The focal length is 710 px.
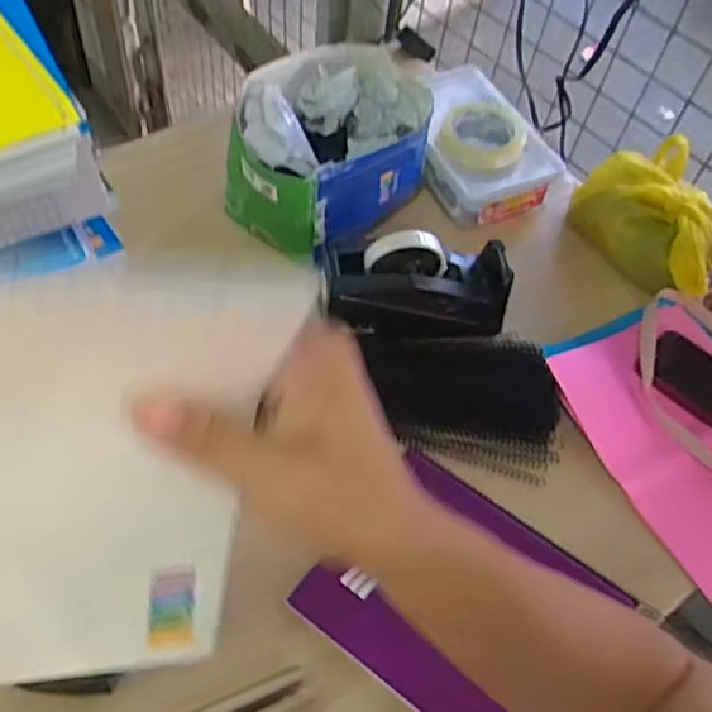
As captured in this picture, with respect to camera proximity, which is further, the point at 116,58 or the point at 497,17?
the point at 116,58

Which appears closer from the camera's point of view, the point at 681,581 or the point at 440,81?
the point at 681,581

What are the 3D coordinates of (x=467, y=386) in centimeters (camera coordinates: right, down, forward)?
(11.9, 3.3, 77.5)

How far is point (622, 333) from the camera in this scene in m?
0.812

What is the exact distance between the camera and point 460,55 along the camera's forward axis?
113.1cm

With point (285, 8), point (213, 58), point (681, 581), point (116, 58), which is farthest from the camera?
point (116, 58)

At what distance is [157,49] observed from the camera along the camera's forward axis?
7.207ft

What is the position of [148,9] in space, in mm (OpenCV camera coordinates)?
(-623, -1034, 2101)

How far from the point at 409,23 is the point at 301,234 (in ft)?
1.882

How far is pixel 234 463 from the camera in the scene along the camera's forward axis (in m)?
0.224

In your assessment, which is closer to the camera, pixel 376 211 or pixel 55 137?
pixel 55 137

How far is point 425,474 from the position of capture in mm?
711

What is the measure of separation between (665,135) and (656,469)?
1.351ft

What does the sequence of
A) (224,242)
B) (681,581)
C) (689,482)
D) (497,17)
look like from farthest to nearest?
(497,17) > (224,242) > (689,482) > (681,581)

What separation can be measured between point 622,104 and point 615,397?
1.303 feet

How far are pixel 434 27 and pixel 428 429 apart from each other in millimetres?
708

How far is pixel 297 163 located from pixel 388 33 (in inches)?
20.21

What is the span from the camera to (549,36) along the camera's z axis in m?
0.969

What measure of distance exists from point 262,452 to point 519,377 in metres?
0.579

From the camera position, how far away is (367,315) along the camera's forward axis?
2.581 ft

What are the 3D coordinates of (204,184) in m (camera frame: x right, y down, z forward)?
(-0.193, -0.217, 0.886)

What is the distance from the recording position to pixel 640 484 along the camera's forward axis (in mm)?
821

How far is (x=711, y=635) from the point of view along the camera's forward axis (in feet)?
4.055
